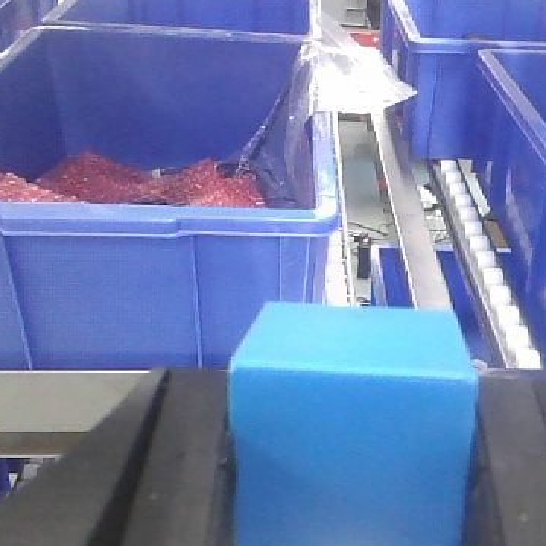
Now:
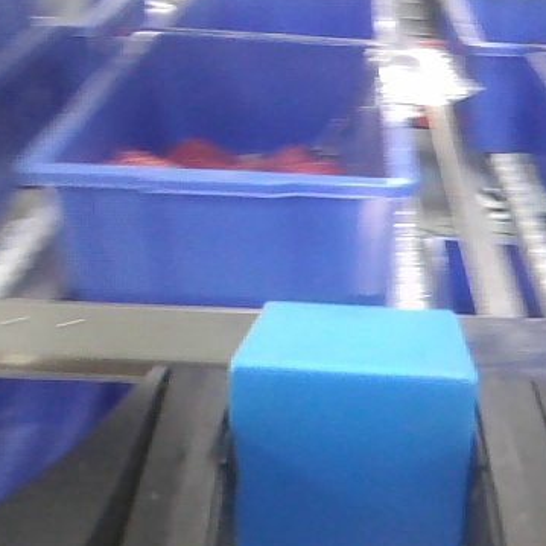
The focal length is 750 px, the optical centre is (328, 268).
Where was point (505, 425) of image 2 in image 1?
moved
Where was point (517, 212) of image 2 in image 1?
[463, 232]
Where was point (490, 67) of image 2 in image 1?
[432, 66]
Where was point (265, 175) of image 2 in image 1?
[153, 210]
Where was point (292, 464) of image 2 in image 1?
moved
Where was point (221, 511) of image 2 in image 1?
on the gripper
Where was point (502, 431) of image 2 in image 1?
moved
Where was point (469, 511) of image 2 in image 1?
on the gripper
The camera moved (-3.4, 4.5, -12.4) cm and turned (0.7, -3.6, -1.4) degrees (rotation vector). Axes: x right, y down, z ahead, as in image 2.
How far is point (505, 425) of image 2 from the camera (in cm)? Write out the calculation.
Same point in image 1: it moved, so can't triangulate
Estimated depth ≈ 10.3 cm
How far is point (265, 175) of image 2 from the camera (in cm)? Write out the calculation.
Same point in image 1: (153, 210)
Lens distortion: small
Without the rotation = (153, 210) rotated by (-0.7, 3.6, 1.4) degrees = (203, 216)
Disparity in x = 203 - 265 = -62 px
Pixels from centre = 203 - 328 = -125 px
Depth = (focal length * move right - pixels from centre * move ahead) / disparity = (750 * (-3.4) - (-125) * (-12.4)) / (-62) = (-2550 - 1550) / (-62) = -4100 / (-62) = 66.1 cm
